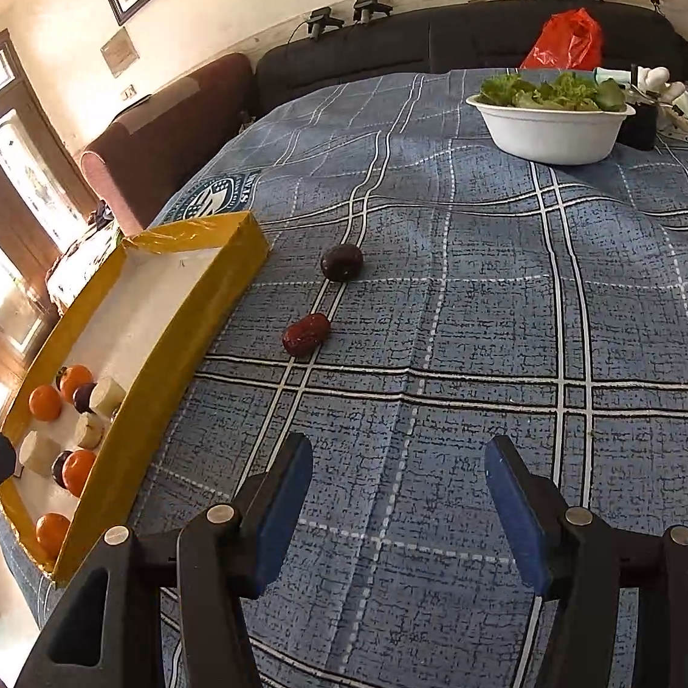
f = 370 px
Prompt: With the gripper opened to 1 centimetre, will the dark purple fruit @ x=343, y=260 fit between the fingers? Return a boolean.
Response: false

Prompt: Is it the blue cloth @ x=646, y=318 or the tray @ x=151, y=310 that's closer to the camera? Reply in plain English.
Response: Of the blue cloth @ x=646, y=318 and the tray @ x=151, y=310, the one in front from the camera's view is the blue cloth.

